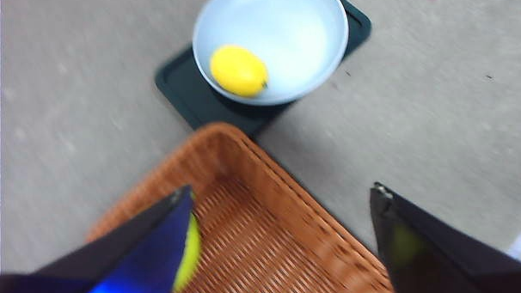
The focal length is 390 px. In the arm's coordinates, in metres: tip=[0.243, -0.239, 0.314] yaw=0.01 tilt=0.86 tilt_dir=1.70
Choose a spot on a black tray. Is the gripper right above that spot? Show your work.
Black tray: pixel (180, 81)
Spot straight below the gripper: (322, 285)
Gap right in the image ≈ -0.176 m
Gap up in the image ≈ 0.256 m
Image right, in the arm's axes = (cos(yaw), sin(yaw)) = (cos(0.01), sin(0.01)) = (1.000, 0.010)
Image up, in the arm's axes = (-sin(yaw), cos(yaw)) = (-0.010, 1.000)
Move = gap right × image right + gap up × image up = -0.176 × (1.000, 0.010) + 0.256 × (-0.010, 1.000) = (-0.179, 0.254) m
New position = tip + move = (0.243, -0.239) + (-0.179, 0.254) = (0.064, 0.015) m
Distance to move = √((-0.179)² + 0.254²) = 0.311 m
Lined up (within 0.02 m)? 0.311 ≥ 0.02, so no
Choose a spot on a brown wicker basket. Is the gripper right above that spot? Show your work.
Brown wicker basket: pixel (279, 263)
Spot straight below the gripper: (322, 285)
Gap right in the image ≈ -0.043 m
Gap up in the image ≈ 0.020 m
Image right, in the arm's axes = (cos(yaw), sin(yaw)) = (cos(0.01), sin(0.01)) = (1.000, 0.010)
Image up, in the arm's axes = (-sin(yaw), cos(yaw)) = (-0.010, 1.000)
Move = gap right × image right + gap up × image up = -0.043 × (1.000, 0.010) + 0.020 × (-0.010, 1.000) = (-0.043, 0.020) m
New position = tip + move = (0.243, -0.239) + (-0.043, 0.020) = (0.200, -0.219) m
Distance to move = √((-0.043)² + 0.020²) = 0.047 m
Lined up (within 0.02 m)? 0.047 ≥ 0.02, so no
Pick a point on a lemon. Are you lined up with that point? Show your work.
Lemon: pixel (237, 70)
Spot straight below the gripper: (322, 285)
Gap right in the image ≈ -0.085 m
Gap up in the image ≈ 0.230 m
Image right, in the arm's axes = (cos(yaw), sin(yaw)) = (cos(0.01), sin(0.01)) = (1.000, 0.010)
Image up, in the arm's axes = (-sin(yaw), cos(yaw)) = (-0.010, 1.000)
Move = gap right × image right + gap up × image up = -0.085 × (1.000, 0.010) + 0.230 × (-0.010, 1.000) = (-0.087, 0.229) m
New position = tip + move = (0.243, -0.239) + (-0.087, 0.229) = (0.156, -0.010) m
Distance to move = √((-0.087)² + 0.229²) = 0.245 m
Lined up (within 0.02 m)? 0.245 ≥ 0.02, so no
